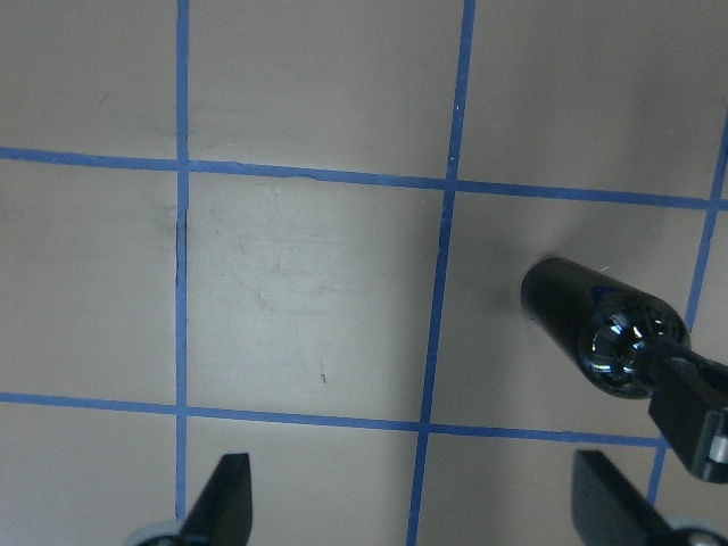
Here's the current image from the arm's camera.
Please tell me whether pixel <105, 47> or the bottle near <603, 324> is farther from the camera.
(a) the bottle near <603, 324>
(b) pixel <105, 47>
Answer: b
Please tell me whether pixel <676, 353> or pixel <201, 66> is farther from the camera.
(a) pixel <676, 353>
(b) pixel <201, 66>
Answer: b
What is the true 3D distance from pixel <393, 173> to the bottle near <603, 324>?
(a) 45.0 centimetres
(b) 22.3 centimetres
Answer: b
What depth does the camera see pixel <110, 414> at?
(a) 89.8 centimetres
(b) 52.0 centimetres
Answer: b
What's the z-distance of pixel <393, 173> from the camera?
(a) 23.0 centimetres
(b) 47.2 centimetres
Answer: b
